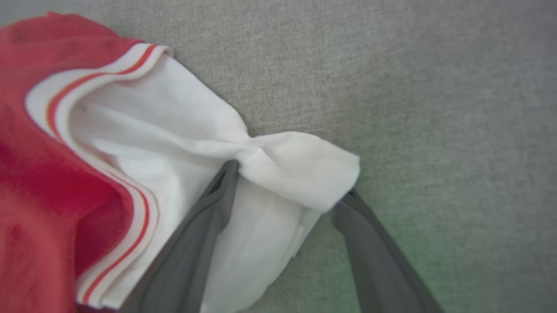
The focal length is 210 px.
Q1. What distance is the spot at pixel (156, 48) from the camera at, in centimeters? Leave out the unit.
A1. 10.4

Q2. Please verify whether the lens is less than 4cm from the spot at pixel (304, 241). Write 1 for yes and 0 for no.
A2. 0

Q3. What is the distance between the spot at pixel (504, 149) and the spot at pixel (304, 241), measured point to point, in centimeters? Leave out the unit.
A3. 9.1

